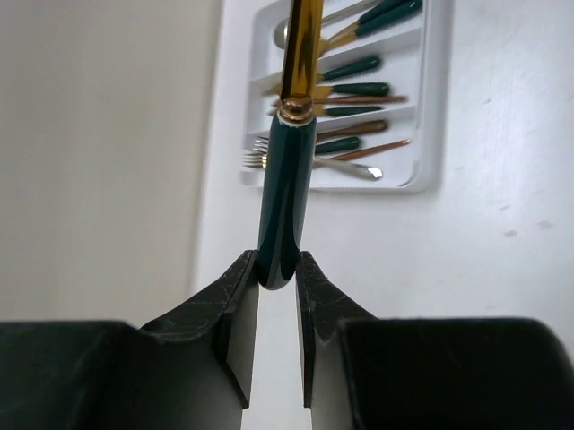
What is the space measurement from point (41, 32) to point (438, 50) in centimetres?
47.6

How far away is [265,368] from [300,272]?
0.436m

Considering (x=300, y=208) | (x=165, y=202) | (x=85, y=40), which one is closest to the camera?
(x=300, y=208)

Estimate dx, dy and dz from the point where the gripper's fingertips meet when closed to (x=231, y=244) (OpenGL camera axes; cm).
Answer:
(-8.8, -2.3, -42.2)

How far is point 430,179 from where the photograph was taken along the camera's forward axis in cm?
36.1

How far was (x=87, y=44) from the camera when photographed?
47.7cm

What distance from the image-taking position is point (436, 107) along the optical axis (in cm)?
36.1

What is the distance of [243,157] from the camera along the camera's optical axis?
1.859ft

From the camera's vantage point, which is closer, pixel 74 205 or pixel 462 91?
pixel 462 91

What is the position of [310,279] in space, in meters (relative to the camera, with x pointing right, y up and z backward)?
(0.006, -0.018, -0.106)

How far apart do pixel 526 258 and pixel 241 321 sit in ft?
1.047

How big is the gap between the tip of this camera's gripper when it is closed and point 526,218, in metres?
0.269

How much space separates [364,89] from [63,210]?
16.71 inches

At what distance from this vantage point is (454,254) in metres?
0.347

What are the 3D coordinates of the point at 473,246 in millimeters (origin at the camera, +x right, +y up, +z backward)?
(177, -26, -336)

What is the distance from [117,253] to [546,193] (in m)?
0.544

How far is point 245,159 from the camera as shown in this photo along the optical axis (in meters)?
0.555

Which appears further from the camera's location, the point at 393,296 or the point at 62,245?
the point at 62,245

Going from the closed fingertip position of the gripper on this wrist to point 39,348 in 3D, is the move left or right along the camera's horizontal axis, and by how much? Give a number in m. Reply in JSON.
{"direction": "left", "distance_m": 0.018}

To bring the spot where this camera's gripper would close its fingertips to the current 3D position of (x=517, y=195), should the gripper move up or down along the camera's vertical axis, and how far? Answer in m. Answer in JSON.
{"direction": "up", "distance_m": 0.038}

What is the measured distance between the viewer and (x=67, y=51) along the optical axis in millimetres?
460

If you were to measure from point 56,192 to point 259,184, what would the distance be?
0.273 m

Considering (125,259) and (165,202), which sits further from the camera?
(165,202)

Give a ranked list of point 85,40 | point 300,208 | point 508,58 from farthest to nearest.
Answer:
point 85,40, point 508,58, point 300,208

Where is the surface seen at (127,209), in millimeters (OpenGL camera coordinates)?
(-250, 17, -541)

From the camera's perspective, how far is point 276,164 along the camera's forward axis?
10.0 centimetres

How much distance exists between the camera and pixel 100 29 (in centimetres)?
48.7
